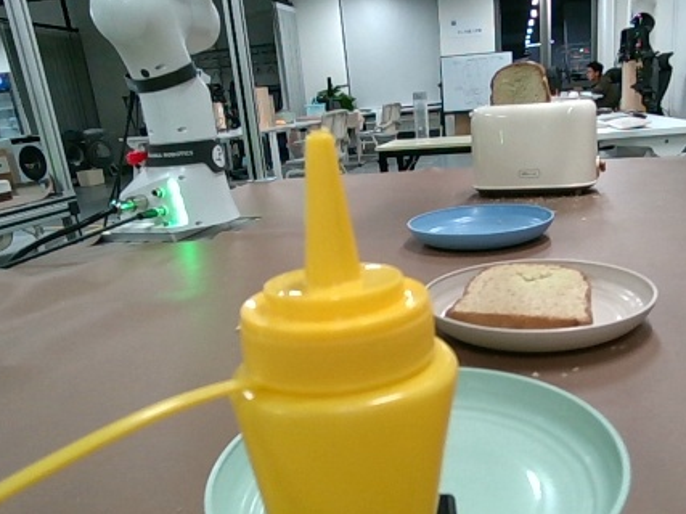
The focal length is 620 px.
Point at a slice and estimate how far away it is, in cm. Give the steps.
Location: (524, 294)
Edge pixels: (461, 296), (590, 296)
Span in pixels = 590 − 461 = 129 px
Actual span ≈ 10.8 cm
Depth = focal length × actual span ÷ span in pixels = 620 × 10.8 ÷ 129 = 51.9 cm
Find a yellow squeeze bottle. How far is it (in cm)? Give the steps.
Location: (344, 378)
Edge pixels: (233, 402), (447, 422)
Span in pixels = √((447 − 233)² + (422 − 402)²) = 215 px
Actual span ≈ 3.8 cm
Depth = focal length × actual span ÷ span in pixels = 620 × 3.8 ÷ 215 = 11.0 cm
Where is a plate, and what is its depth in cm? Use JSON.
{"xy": [534, 477], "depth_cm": 30.8}
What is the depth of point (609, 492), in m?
0.279
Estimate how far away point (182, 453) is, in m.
0.366
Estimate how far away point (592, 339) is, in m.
0.452
